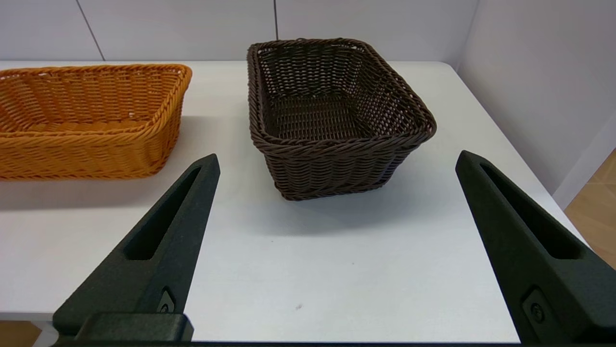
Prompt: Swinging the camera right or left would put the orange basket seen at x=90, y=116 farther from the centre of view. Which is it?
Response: right

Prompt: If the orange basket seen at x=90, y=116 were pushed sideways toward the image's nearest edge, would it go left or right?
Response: left

